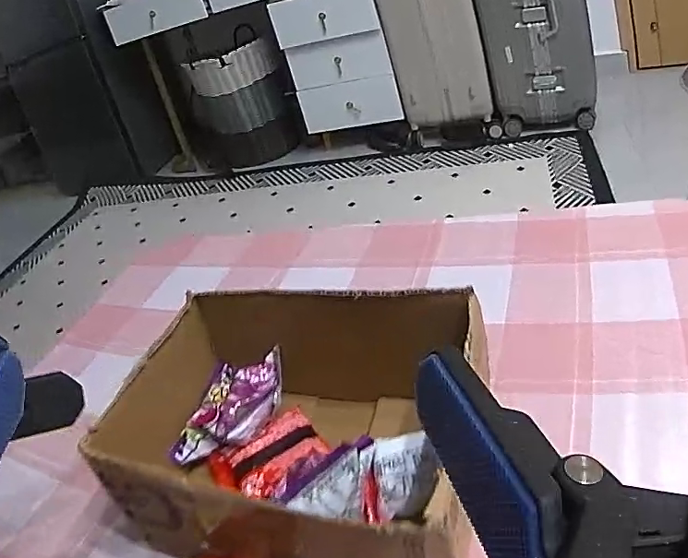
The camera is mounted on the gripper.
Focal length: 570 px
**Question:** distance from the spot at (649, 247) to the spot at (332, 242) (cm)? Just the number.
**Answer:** 34

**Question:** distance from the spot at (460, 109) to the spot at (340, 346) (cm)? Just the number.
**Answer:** 162

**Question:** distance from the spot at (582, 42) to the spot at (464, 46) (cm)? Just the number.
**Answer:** 40

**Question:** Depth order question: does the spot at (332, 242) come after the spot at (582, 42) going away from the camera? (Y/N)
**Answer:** N.

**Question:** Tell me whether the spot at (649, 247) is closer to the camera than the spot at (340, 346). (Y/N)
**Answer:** N.

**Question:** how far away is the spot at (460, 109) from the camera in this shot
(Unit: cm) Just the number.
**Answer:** 183

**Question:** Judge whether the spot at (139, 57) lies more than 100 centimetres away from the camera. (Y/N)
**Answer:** Y.

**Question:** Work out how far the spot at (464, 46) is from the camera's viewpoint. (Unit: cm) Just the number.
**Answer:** 170

